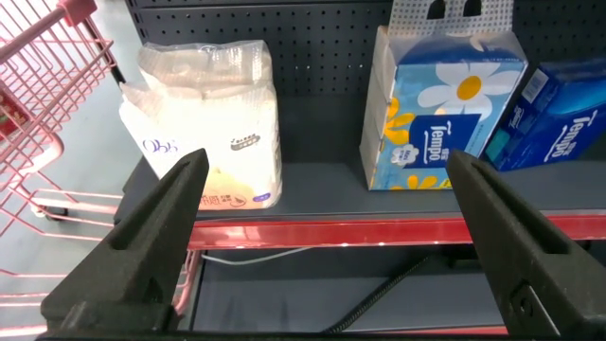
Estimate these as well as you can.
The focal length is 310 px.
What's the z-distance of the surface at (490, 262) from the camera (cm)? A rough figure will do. 10cm
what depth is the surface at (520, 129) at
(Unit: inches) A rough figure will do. 17in
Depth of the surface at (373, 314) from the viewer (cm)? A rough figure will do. 73cm
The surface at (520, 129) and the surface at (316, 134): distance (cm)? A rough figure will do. 29cm
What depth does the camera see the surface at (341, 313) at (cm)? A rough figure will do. 74cm
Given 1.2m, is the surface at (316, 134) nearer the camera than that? Yes
